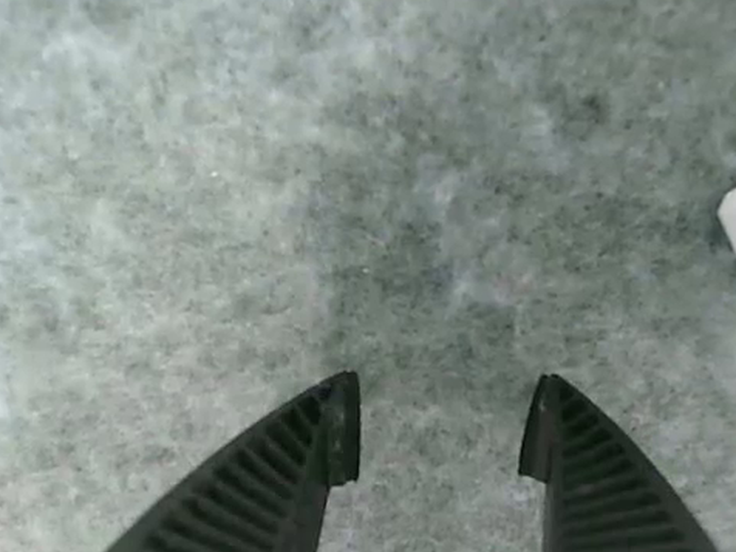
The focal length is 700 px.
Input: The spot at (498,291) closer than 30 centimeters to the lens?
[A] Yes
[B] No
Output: A
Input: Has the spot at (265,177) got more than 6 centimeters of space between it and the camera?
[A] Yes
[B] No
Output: A
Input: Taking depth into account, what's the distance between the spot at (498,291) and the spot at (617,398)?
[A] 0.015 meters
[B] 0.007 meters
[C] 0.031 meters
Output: C
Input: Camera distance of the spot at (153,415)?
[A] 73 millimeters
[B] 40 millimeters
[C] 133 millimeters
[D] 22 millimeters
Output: C
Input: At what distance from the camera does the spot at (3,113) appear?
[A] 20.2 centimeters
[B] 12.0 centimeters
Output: B
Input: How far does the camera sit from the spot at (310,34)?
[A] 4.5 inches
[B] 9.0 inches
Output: A
